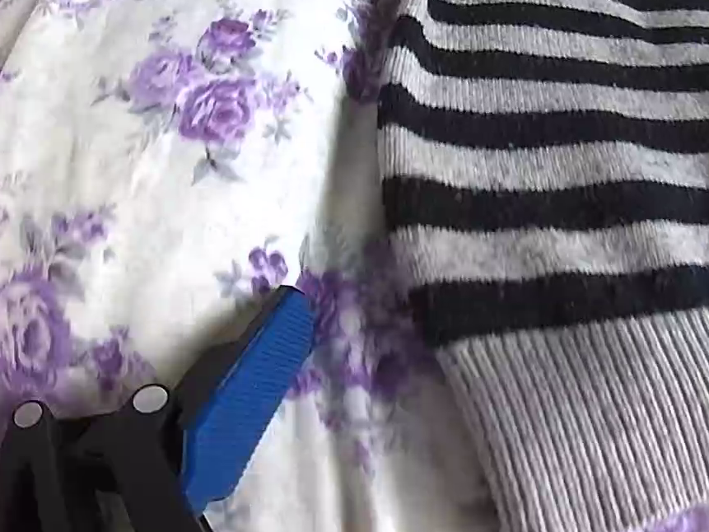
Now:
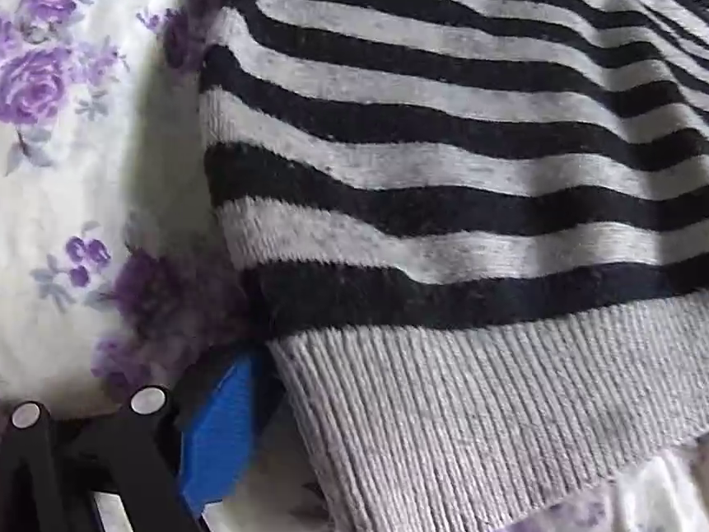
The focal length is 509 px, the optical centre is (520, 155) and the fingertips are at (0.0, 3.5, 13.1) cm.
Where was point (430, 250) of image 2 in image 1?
[617, 240]
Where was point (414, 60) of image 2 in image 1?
[585, 70]
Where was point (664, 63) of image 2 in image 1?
out of view
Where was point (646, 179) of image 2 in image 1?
out of view
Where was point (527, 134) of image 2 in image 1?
[700, 130]
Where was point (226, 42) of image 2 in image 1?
[399, 80]
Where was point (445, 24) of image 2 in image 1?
[608, 37]
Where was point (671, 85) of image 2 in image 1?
out of view
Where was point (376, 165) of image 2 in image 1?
[559, 166]
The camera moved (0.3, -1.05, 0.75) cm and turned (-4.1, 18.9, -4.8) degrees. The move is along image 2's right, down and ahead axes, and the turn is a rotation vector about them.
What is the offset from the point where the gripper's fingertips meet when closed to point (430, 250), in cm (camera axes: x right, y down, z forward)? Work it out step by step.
Match in image 1: (617, 240)
Lens distortion: small
Without the rotation = (617, 240) rotated by (4.1, -18.9, 4.8) degrees = (442, 203)
Shift in y = 203 - 250 = -47 px
Pixels from centre = 203 - 155 = 48 px
Depth = (focal length × move down - pixels from centre × move ahead) / shift = (509 × (-1.05) - 48 × 0.75) / (-47) = (-534.45 - 36) / (-47) = -570.45 / (-47) = 12.1 cm
Right of the camera = (x - centre x) × depth / focal length = (430 - 520) × 12.1 / 509 = -2.1 cm
Down from the camera = (y - centre y) × depth / focal length = (250 - 155) × 12.1 / 509 = 2.3 cm
Offset = (right, down, depth) - fingertips = (-2.1, 2.3, 12.1) - (0.0, 3.5, 13.1) = (-2.1, -1.2, -1.0) cm
Is that point where the fingertips would close? maybe
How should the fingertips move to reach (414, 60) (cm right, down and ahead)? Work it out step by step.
Match in image 1: (585, 70)
Lens distortion: too large to triangulate
Estimated depth ≈ 16.2 cm
Right of the camera = (x - centre x) × depth / focal length = (414 - 520) × 16.2 / 509 = -3.4 cm
Down from the camera = (y - centre y) × depth / focal length = (60 - 155) × 16.2 / 509 = -3.0 cm
Offset = (right, down, depth) - fingertips = (-3.4, -3.0, 16.2) - (0.0, 3.5, 13.1) = (-3.4, -6.5, 3.1) cm
Is that point where the fingertips would close? no
